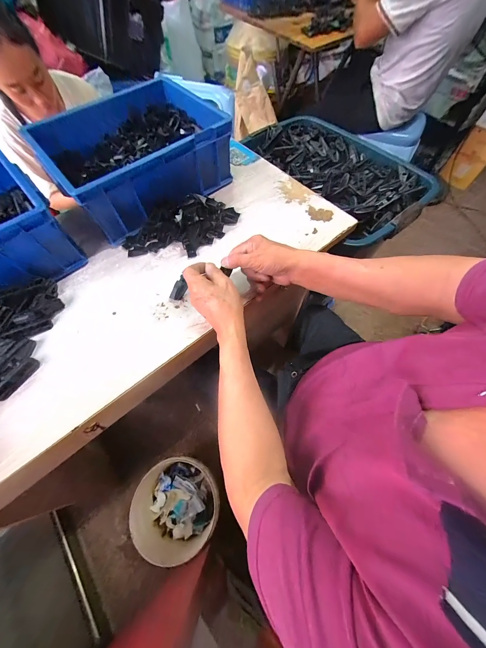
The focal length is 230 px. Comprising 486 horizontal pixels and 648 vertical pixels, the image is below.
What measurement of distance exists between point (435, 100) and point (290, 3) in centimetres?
96.5

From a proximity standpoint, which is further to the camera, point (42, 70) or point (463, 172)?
point (463, 172)

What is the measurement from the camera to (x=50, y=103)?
2.435 feet

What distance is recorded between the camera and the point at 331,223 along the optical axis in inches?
19.91

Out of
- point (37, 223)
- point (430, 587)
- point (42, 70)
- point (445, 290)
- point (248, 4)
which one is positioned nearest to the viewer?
point (430, 587)

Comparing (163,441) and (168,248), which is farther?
(163,441)

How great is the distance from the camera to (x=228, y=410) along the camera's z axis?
32.3 cm

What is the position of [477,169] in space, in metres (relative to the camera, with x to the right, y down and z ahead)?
(1.516, -1.000, 1.516)

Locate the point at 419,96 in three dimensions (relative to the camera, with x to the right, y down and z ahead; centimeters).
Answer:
(73.5, -94.4, 97.6)

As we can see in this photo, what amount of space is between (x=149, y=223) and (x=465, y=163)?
2.054 metres

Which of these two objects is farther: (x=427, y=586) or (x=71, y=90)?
(x=71, y=90)

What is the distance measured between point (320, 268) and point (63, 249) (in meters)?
0.455

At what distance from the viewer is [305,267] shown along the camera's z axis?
35.7cm

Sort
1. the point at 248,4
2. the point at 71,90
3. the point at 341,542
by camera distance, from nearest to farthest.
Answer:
1. the point at 341,542
2. the point at 71,90
3. the point at 248,4

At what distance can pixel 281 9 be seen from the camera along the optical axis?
4.376 ft

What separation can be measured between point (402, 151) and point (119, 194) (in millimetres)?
1445

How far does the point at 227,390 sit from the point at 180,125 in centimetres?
61.3

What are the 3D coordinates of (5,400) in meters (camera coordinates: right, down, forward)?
(-0.366, 0.118, 0.362)

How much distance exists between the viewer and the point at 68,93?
0.841 m

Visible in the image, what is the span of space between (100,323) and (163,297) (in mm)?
116

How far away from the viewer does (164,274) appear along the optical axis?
46.1 centimetres

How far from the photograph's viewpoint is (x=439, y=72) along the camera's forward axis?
87.3cm

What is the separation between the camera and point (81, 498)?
2.666 ft
